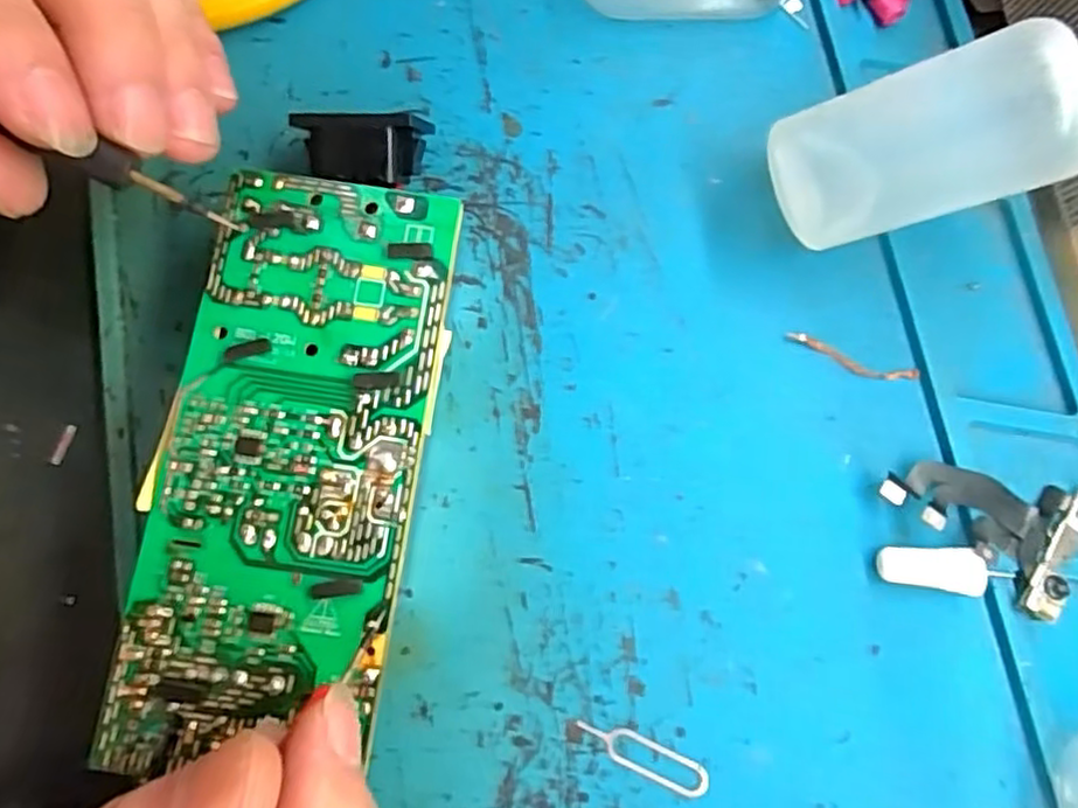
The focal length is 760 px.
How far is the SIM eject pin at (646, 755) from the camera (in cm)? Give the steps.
Edge pixels: (571, 719), (708, 790)
True size ≈ 3.7 cm
Size in pixels = √((708 − 571)² + (790 − 719)²) = 154 px
Distance = focal length × true size / size in pixels = 760 × 3.7 / 154 = 18.3 cm
